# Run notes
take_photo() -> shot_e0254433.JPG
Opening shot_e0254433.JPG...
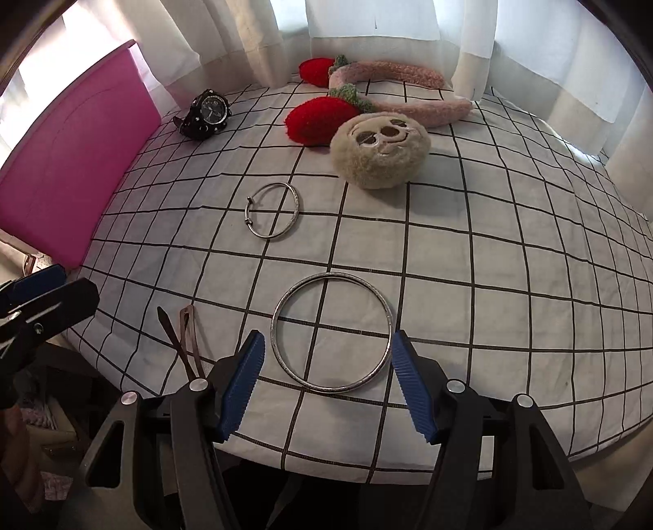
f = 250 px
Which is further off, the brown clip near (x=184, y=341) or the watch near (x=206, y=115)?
watch
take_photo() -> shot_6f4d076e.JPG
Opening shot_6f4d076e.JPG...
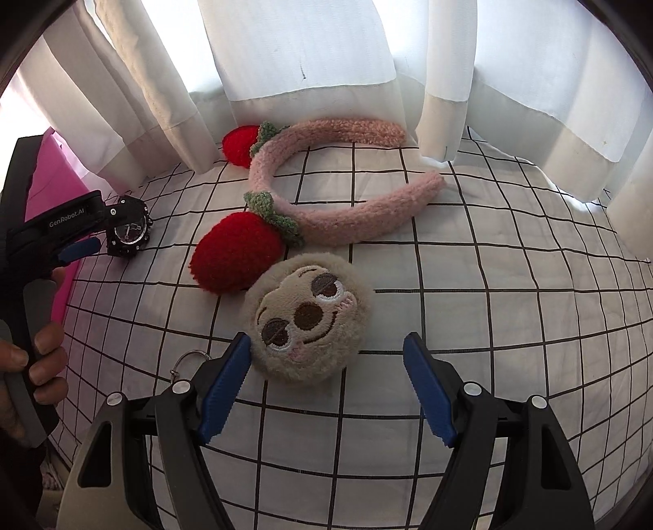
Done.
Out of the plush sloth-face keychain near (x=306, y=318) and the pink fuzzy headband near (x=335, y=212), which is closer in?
plush sloth-face keychain
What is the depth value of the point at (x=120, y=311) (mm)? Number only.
184
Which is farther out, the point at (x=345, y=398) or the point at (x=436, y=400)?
point at (x=345, y=398)
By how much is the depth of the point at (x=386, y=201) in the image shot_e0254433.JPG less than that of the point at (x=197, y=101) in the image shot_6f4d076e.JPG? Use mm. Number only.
39
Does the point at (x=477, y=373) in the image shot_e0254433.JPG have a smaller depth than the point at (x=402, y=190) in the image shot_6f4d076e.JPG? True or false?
True.
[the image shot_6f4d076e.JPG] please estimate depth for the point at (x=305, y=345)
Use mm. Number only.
112
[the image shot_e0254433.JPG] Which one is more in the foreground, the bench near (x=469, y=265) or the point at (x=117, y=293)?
bench near (x=469, y=265)
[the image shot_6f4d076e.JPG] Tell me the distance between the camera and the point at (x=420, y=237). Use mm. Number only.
173
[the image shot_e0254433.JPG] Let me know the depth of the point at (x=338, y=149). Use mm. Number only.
153
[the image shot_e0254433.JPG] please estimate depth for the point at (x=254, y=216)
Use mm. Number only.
185
